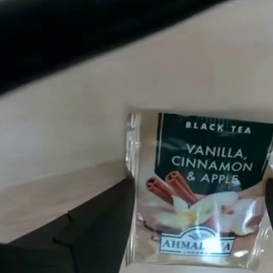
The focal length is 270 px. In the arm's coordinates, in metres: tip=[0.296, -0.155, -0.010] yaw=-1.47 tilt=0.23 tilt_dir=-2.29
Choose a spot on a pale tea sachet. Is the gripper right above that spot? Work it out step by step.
Pale tea sachet: pixel (200, 197)
Spot straight below the gripper: (201, 192)
Gap right in the image ≈ -0.001 m
Gap up in the image ≈ -0.001 m
Image right, in the arm's axes = (cos(yaw), sin(yaw)) = (cos(-1.47), sin(-1.47)) = (0.101, -0.995)
Image up, in the arm's axes = (-sin(yaw), cos(yaw)) = (0.995, 0.101)
Move = gap right · image right + gap up · image up = -0.001 · (0.101, -0.995) + (-0.001) · (0.995, 0.101) = (-0.001, 0.001) m
New position = tip + move = (0.296, -0.155) + (-0.001, 0.001) = (0.295, -0.154) m
Length of the move = √((-0.001)² + 0.001²) = 0.001 m
Lined up (within 0.02 m)? 0.001 < 0.02, so yes
